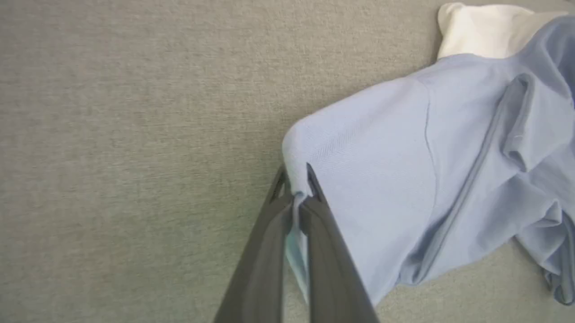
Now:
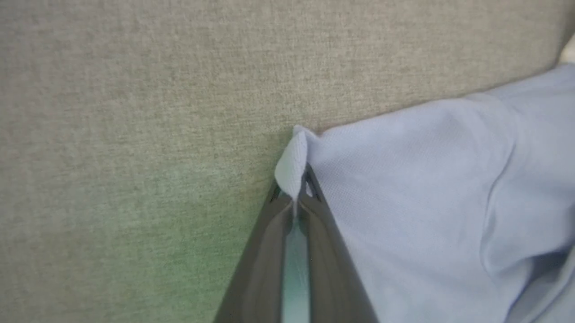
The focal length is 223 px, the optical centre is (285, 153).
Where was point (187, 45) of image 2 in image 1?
[125, 124]
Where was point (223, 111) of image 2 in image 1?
[148, 168]
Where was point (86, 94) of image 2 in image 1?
[49, 157]
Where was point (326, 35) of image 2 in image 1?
[226, 116]
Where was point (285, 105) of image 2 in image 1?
[195, 163]
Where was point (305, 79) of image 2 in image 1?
[210, 145]
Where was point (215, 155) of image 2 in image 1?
[141, 199]
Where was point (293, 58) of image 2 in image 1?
[201, 132]
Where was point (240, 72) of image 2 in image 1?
[162, 142]
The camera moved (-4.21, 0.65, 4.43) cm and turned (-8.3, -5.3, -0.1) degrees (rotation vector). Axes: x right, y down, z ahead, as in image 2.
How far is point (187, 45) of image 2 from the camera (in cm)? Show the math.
Same point in image 1: (125, 124)
Lens distortion: small
Corrected for the turn = (125, 124) rotated by (8.3, 5.3, 0.1) degrees = (150, 93)
Shift in y = 93 - 45 = 48 px
Pixels from centre = 93 - 153 = -60 px
Depth = (focal length * move down - pixels from centre * move ahead) / shift = (223 * 0.65 - (-60) * 4.43) / 48 = (144.95 - (-265.8)) / 48 = 410.75 / 48 = 8.6 cm
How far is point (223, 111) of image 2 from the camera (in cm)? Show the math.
Same point in image 1: (148, 168)
Lens distortion: small
Corrected for the turn = (148, 168) rotated by (8.3, 5.3, 0.1) degrees = (175, 135)
Shift in x = 175 - 223 = -48 px
Pixels from centre = 175 - 285 = -110 px
Depth = (focal length * move right - pixels from centre * move ahead) / shift = (223 * (-4.21) - (-110) * 4.43) / (-48) = (-938.83 - (-487.3)) / (-48) = -451.53 / (-48) = 9.4 cm
